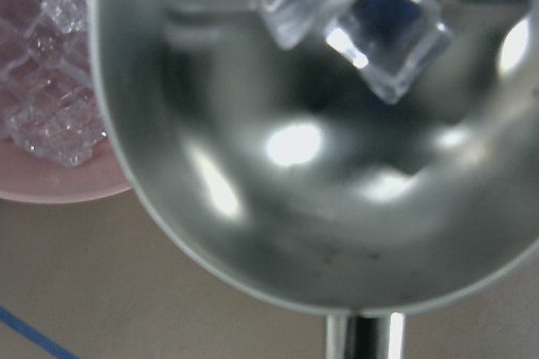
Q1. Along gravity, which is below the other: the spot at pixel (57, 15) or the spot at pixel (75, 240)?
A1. the spot at pixel (75, 240)

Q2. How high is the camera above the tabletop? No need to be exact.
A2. approximately 32 cm

